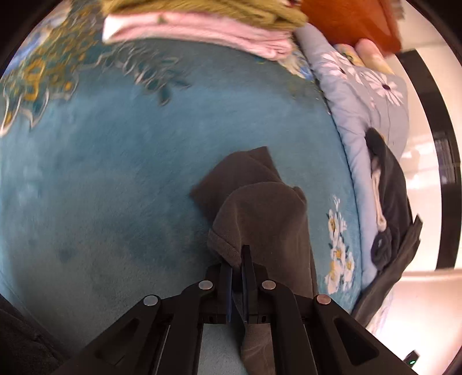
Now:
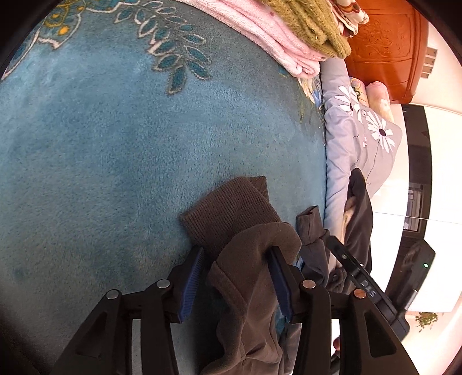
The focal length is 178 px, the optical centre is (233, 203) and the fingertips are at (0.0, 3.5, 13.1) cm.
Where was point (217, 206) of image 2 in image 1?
[221, 176]
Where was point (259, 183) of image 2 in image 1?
[258, 154]
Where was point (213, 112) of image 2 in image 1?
[201, 108]
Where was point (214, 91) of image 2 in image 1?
[198, 93]
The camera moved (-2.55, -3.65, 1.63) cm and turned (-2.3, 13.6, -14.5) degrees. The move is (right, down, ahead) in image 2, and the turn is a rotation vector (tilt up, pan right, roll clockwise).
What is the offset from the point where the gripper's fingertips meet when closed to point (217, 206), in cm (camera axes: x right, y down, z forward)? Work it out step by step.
Same point in image 1: (221, 176)
Lens distortion: small
With the camera's turn undone = (221, 176) rotated by (2.3, -13.6, 14.5) degrees = (186, 160)
Shift in y = 160 - 206 = -46 px
Pixels from centre = 160 - 203 = -43 px
Depth = (focal length * move down - pixels from centre * move ahead) / shift = (178 * (-3.65) - (-43) * 1.63) / (-46) = (-649.7 - (-70.09)) / (-46) = -579.61 / (-46) = 12.6 cm
Right of the camera = (x - centre x) * depth / focal length = (217 - 233) * 12.6 / 178 = -1.1 cm
Down from the camera = (y - centre y) * depth / focal length = (206 - 203) * 12.6 / 178 = 0.2 cm
Offset = (right, down, depth) - fingertips = (-1.1, 0.2, 12.6) - (0.0, 3.5, 13.1) = (-1.1, -3.3, -0.5) cm
Between the fingers? no
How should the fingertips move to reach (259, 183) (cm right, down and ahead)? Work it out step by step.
Same point in image 1: (258, 154)
Lens distortion: small
With the camera's turn undone = (258, 154) rotated by (2.3, -13.6, 14.5) degrees = (228, 149)
Shift in y = 149 - 183 = -34 px
Pixels from centre = 149 - 203 = -54 px
Depth = (focal length * move down - pixels from centre * move ahead) / shift = (178 * (-3.65) - (-54) * 1.63) / (-34) = (-649.7 - (-88.02)) / (-34) = -561.68 / (-34) = 16.5 cm
Right of the camera = (x - centre x) * depth / focal length = (259 - 233) * 16.5 / 178 = 2.4 cm
Down from the camera = (y - centre y) * depth / focal length = (183 - 203) * 16.5 / 178 = -1.9 cm
Offset = (right, down, depth) - fingertips = (2.4, -1.9, 16.5) - (0.0, 3.5, 13.1) = (2.4, -5.4, 3.4) cm
Between the fingers? no
